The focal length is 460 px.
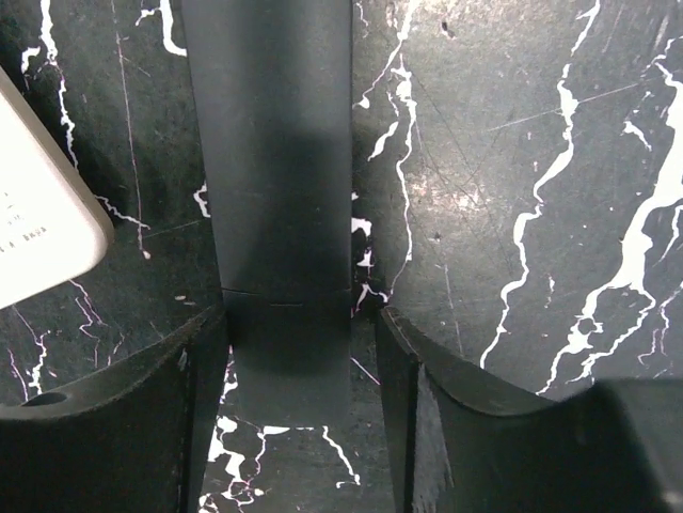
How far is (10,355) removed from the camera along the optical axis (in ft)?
0.509

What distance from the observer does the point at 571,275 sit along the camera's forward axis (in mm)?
150

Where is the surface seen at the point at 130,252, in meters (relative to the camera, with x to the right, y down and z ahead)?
(-0.064, -0.001, 0.139)

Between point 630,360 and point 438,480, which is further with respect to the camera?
point 630,360

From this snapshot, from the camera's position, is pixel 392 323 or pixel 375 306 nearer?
pixel 392 323

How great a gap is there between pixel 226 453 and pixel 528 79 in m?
0.169

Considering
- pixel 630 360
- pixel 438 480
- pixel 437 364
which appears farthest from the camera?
pixel 630 360

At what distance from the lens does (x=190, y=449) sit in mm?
95

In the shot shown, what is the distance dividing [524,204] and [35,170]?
12.9cm

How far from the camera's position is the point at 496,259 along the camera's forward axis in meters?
0.146

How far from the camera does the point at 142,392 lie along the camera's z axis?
3.02 inches

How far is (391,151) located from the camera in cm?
12.8

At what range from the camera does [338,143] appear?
0.362ft

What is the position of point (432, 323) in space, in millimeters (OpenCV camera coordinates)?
(31, 22, 157)

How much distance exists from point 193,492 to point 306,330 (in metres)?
0.053

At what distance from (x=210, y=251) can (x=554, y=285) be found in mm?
110

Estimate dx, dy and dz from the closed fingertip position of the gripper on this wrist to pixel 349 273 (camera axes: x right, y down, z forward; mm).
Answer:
(15, -15, -21)

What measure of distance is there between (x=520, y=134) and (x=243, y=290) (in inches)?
3.43

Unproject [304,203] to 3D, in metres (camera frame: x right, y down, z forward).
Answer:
(-0.009, -0.013, 0.117)

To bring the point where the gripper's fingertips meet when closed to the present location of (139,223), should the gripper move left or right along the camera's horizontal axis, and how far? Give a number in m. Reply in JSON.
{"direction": "left", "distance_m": 0.047}

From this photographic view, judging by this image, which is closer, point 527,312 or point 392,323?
point 392,323

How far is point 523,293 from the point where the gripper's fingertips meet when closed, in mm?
73

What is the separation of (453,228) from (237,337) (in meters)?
0.073

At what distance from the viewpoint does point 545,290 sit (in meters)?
0.153

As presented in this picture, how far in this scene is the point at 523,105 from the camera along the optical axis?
0.405 feet

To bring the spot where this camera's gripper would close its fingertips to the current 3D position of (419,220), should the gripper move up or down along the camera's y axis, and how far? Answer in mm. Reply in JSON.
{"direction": "up", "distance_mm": 30}

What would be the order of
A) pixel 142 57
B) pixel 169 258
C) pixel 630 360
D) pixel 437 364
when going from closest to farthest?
pixel 437 364 → pixel 142 57 → pixel 169 258 → pixel 630 360
